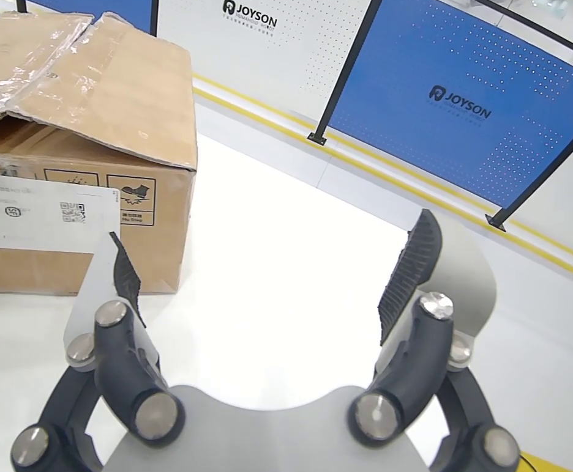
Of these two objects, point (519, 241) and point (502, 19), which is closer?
point (502, 19)

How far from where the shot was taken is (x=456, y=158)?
81.99 inches

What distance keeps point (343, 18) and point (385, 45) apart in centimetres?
32.6

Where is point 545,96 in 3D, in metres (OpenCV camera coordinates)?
(1.572, -0.827, 1.660)

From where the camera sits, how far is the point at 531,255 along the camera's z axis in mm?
2142

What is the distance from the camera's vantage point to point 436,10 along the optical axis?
1573mm

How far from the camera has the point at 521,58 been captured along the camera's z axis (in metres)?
1.583

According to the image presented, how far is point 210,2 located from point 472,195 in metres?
2.422

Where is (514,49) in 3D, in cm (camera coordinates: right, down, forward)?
(133.1, -107.0, 156.6)

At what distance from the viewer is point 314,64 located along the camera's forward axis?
2.004 meters

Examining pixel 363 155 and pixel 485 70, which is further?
pixel 363 155

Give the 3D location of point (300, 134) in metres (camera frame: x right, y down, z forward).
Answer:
(0.088, -0.736, 2.174)

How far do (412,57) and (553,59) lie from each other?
781mm

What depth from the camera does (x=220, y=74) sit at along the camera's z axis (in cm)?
223.7

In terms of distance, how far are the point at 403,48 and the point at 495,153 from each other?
0.960 m

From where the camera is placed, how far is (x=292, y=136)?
2.115m

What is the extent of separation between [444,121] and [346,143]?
0.710 metres

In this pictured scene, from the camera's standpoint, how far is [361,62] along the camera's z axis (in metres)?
1.895

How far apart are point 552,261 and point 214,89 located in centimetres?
285.5

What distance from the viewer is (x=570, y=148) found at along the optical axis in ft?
5.852
